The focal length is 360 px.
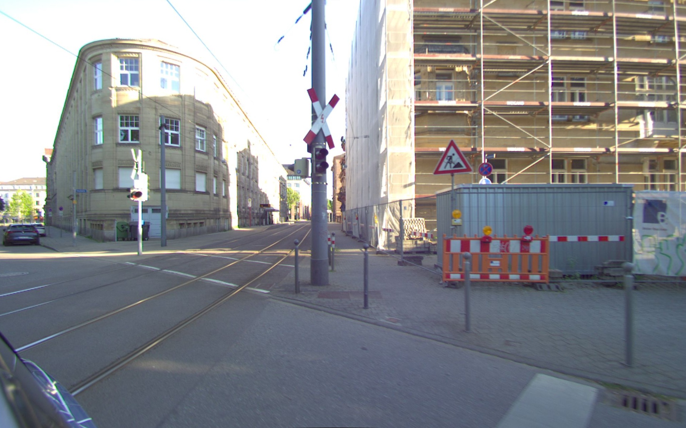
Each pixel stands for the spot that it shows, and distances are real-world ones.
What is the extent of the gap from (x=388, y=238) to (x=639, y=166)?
13.4m

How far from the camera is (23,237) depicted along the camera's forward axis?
2307cm

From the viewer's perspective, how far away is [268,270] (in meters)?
10.7

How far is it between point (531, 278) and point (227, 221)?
3692 cm

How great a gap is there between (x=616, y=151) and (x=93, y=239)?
33439 millimetres

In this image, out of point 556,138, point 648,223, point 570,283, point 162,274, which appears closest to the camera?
point 648,223

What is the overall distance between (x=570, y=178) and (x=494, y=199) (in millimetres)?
12627

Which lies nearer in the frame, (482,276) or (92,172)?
(482,276)

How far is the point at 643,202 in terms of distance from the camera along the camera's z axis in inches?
283

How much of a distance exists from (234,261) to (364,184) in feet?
36.1

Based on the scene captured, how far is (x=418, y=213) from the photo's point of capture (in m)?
16.8

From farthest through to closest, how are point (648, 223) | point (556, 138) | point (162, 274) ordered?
point (556, 138)
point (162, 274)
point (648, 223)

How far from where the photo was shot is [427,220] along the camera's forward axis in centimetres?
1694

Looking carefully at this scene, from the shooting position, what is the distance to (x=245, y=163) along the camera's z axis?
5110 centimetres

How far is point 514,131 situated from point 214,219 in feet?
91.2

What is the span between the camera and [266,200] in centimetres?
7031

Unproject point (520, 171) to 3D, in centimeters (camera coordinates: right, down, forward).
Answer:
(889, -199, 1735)

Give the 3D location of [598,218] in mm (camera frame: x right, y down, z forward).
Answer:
(6088, 127, 8327)

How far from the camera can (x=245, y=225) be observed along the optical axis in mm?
50197

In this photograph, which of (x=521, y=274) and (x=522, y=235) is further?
(x=522, y=235)

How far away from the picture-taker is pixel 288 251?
16.5m

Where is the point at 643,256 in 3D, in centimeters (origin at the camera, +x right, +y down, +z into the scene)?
(612, 86, 715)

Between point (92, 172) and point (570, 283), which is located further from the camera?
point (92, 172)
